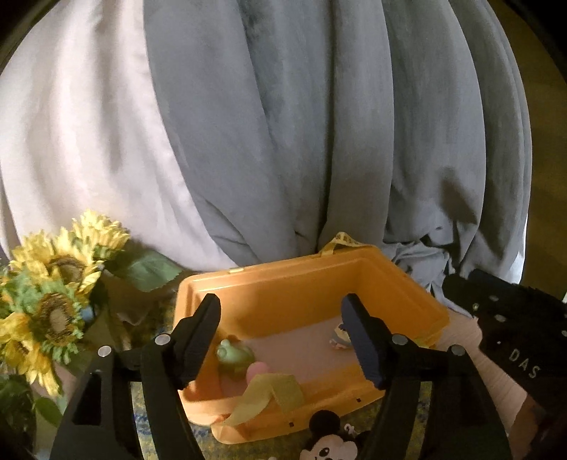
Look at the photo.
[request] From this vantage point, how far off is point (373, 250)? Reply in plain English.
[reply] The z-distance from the camera to point (373, 250) is 317 mm.
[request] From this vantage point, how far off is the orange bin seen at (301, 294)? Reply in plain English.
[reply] The z-distance from the camera to the orange bin seen at (301, 294) is 316 mm.
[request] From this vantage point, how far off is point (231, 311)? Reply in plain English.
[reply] The z-distance from the camera to point (231, 311) is 296 mm.
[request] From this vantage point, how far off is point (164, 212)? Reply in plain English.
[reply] The z-distance from the camera to point (164, 212) is 301 mm.
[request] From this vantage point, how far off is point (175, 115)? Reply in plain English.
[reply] The z-distance from the camera to point (175, 115) is 229 mm.
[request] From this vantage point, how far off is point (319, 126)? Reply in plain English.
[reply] The z-distance from the camera to point (319, 126) is 265 mm.
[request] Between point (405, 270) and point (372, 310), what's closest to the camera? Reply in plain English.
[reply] Between point (372, 310) and point (405, 270), the nearer to the camera turns out to be point (372, 310).
